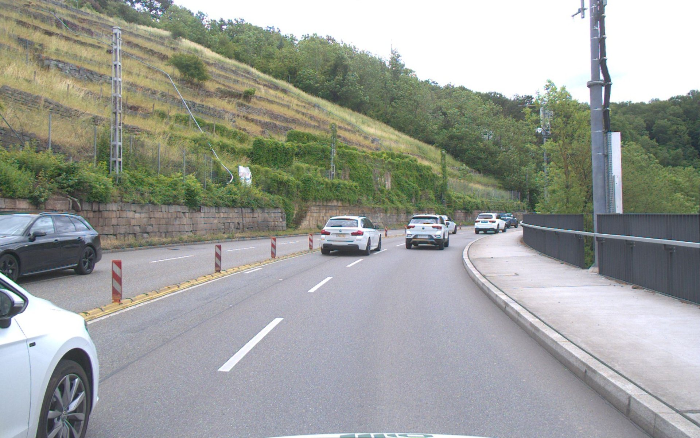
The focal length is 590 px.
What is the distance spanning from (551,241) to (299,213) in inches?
1072

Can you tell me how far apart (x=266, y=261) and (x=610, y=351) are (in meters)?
13.4

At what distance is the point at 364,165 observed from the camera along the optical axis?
59.2 meters

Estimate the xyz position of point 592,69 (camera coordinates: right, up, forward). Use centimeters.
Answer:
(568, 332, 1409)

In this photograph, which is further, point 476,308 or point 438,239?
point 438,239

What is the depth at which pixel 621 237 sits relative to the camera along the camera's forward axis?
1151cm

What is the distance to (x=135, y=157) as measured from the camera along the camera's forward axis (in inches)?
1043

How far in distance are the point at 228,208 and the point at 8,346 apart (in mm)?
30558

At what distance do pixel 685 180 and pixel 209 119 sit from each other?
59326mm

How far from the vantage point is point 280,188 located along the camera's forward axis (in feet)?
136

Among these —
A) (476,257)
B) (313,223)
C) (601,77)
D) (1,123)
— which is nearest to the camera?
(601,77)

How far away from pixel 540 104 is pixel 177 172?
19467 mm

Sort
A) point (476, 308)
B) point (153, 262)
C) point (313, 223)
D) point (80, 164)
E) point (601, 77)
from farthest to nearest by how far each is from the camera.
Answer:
point (313, 223)
point (80, 164)
point (153, 262)
point (601, 77)
point (476, 308)

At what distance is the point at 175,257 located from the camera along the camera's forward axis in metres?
20.3

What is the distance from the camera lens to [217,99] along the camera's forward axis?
5581 cm

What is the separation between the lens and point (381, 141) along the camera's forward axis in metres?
79.7

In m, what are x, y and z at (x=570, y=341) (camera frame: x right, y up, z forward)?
(2.41, -1.35, 6.62)

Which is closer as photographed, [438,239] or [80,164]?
[80,164]

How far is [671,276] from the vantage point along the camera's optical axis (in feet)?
31.9

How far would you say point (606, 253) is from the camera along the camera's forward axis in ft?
42.2

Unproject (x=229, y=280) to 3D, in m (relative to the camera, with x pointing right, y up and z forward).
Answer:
(-2.91, -1.43, 13.62)

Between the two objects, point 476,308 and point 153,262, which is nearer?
point 476,308

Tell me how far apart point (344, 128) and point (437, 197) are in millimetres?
14635
